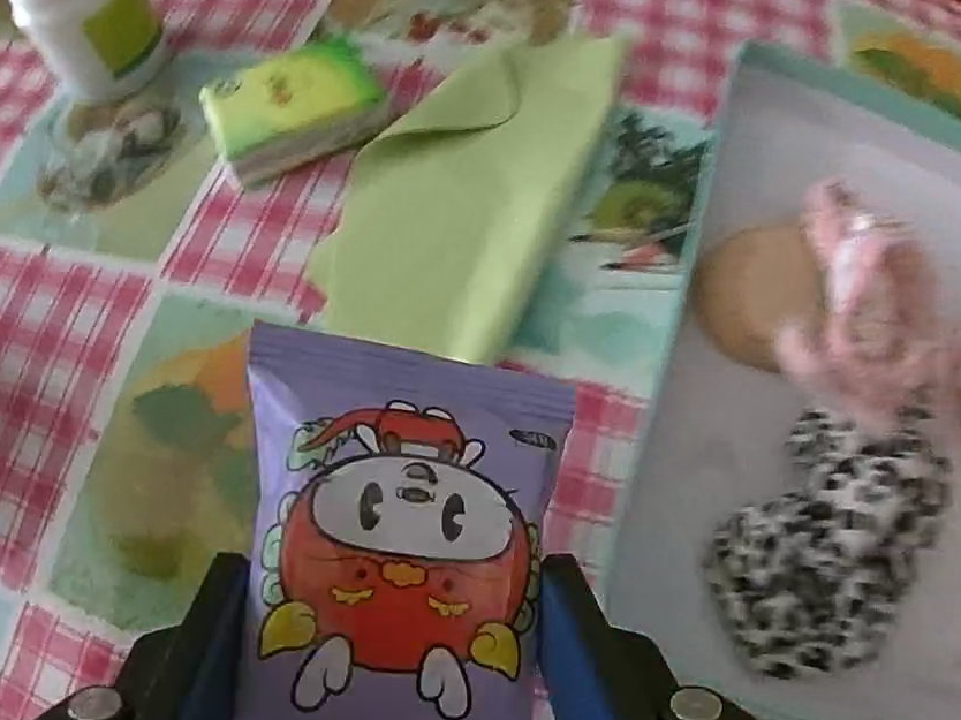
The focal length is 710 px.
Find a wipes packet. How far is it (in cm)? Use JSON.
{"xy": [383, 718], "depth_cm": 9.5}
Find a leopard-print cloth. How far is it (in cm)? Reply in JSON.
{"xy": [811, 571], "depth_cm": 15.4}
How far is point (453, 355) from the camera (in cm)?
21.5
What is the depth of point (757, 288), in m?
0.194
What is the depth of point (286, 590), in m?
0.102
